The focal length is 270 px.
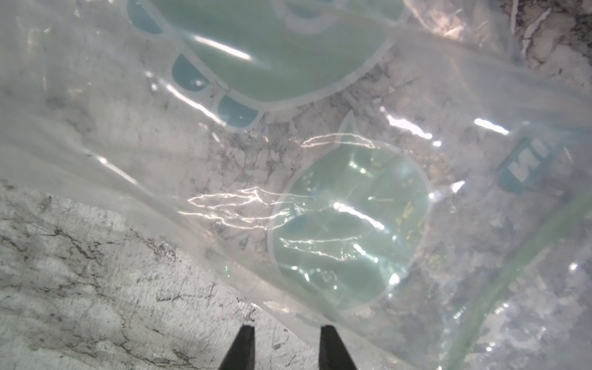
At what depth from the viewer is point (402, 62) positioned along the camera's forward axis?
0.526ft

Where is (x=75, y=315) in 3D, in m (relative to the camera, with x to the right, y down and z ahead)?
(-0.151, 0.083, 0.176)

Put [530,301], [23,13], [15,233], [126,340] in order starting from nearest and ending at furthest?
[23,13] → [15,233] → [126,340] → [530,301]

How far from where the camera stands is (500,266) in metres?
0.199

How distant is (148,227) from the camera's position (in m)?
0.167

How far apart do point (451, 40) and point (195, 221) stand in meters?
0.183

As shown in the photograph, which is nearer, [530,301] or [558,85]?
[558,85]

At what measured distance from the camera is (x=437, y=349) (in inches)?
8.27

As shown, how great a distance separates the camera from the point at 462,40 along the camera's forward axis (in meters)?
0.161

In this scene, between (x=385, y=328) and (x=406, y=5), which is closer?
(x=406, y=5)

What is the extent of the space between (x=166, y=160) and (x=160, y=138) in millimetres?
12

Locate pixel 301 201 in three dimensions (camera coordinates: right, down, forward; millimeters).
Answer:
(3, 10, 173)

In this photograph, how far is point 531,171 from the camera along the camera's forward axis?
0.184m

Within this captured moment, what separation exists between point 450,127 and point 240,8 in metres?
0.140

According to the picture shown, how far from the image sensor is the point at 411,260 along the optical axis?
19.1cm

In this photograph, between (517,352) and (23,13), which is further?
(517,352)

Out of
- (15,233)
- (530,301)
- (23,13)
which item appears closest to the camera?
(23,13)

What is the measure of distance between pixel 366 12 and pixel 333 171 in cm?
8.5

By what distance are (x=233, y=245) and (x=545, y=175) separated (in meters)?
0.209

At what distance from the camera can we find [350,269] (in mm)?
188

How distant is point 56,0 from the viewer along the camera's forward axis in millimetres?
134

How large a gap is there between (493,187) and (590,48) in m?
0.092

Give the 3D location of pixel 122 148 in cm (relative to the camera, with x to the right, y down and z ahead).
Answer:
(-10.3, -2.0, 15.4)
